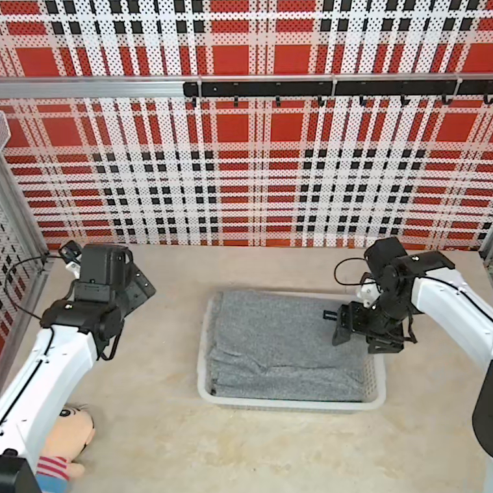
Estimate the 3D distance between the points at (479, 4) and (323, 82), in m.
0.29
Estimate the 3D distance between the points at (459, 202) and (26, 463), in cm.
110.1
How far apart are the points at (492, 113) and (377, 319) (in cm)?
54.3
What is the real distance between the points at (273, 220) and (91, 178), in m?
0.46
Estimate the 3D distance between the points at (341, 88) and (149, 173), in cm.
46.6
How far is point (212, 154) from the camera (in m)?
1.07
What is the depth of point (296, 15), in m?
0.83
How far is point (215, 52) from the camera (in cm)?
88.2
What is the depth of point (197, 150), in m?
1.06
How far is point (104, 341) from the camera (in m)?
0.61
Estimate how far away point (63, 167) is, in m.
1.08
